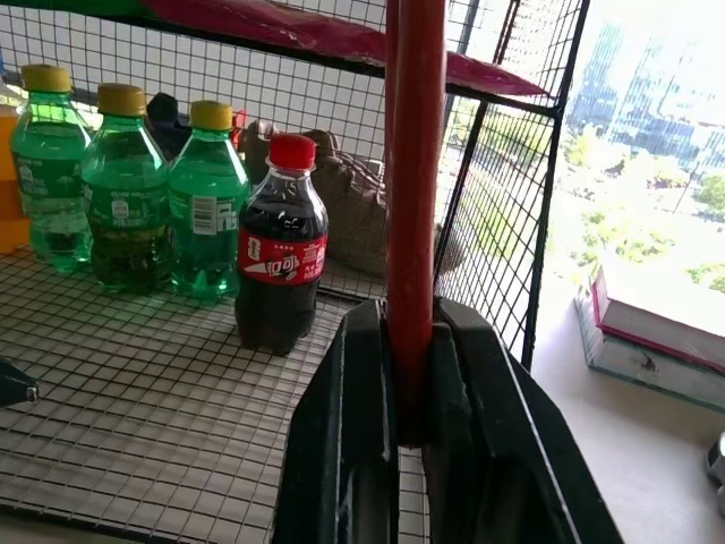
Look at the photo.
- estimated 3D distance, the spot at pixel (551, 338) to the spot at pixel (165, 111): 48.5cm
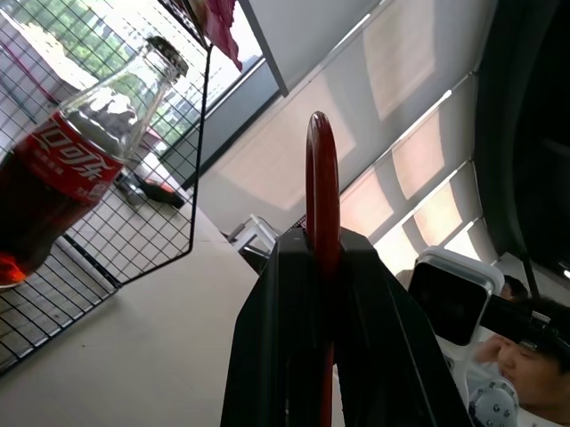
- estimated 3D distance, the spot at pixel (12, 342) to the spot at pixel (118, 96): 15.5cm
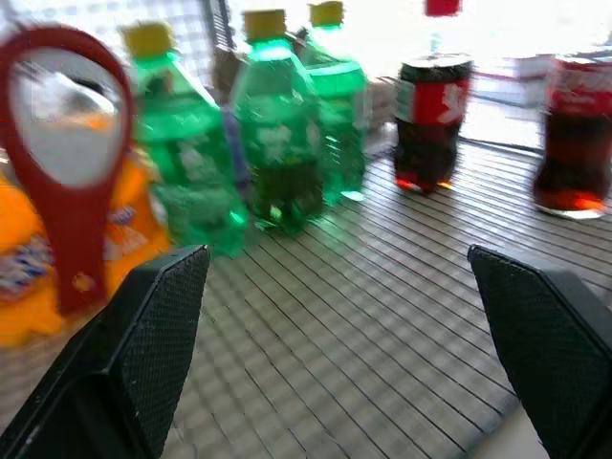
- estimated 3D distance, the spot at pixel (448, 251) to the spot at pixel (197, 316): 21.1cm
